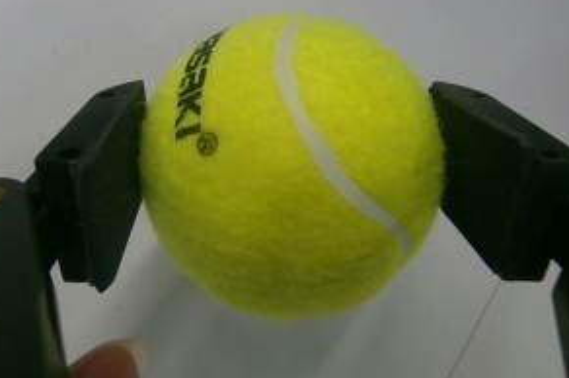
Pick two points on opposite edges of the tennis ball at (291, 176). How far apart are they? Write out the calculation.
True size ≈ 5.5 cm
Opposite edges: (291, 16), (291, 318)
Size in the image = 318 - 16 = 302 px
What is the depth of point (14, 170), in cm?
14.8
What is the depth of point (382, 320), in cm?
14.5
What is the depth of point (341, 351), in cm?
14.0
